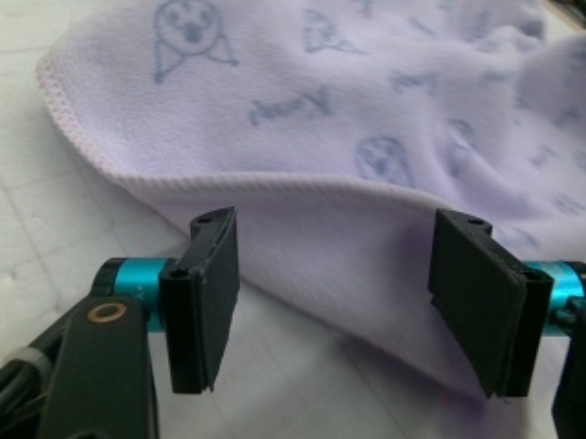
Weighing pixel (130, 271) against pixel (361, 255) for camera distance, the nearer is pixel (130, 271).
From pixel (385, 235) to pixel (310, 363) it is 43 mm.
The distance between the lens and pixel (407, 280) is 103 mm.
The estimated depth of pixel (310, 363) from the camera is 114 mm.
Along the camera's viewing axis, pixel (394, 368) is 115 mm out.
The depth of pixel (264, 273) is 99 mm.
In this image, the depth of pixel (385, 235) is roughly 106 mm.
